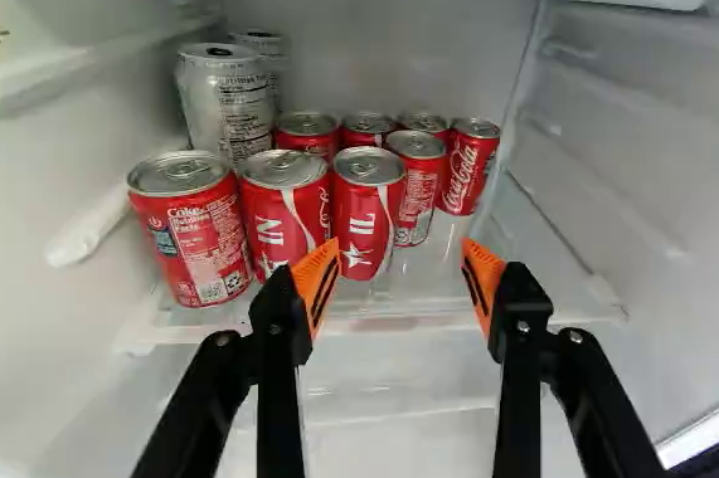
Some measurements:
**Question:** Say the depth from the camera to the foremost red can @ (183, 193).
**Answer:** 16.9 cm or so.

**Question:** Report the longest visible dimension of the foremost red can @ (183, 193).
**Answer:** Approximately 10.9 cm.

